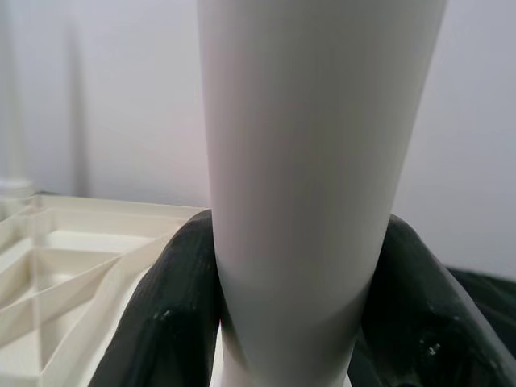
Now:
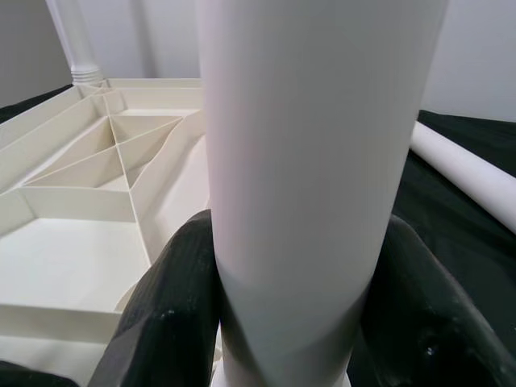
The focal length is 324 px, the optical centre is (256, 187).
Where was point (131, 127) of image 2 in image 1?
[57, 265]
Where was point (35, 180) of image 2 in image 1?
out of view
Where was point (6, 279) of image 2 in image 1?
out of view
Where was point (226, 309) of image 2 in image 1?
on the gripper
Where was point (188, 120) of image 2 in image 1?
[128, 260]
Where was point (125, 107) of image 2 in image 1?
[53, 231]
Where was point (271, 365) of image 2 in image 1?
moved
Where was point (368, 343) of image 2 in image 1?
on the gripper
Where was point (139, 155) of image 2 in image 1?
[60, 305]
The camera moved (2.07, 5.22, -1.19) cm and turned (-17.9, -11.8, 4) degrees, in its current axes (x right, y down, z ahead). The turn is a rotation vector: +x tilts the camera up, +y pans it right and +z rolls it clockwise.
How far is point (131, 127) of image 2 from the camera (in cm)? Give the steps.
In image 1: (57, 265)
Lens distortion: small
Corrected for the turn = (57, 265) rotated by (17.9, 11.8, -4) degrees = (146, 170)
Shift in y = 170 − 127 = 43 px
Pixels from centre = 170 − 187 = -17 px
Depth = (focal length × move down − pixels from centre × move ahead) ÷ shift = (324 × 5.22 − (-17) × (-1.19)) ÷ 43 = (1691.28 − 20.23) ÷ 43 = 1671.05 ÷ 43 = 38.9 cm
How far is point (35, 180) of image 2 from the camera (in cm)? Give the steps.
In image 1: out of view, so can't triangulate
Estimated depth ≈ 28.8 cm
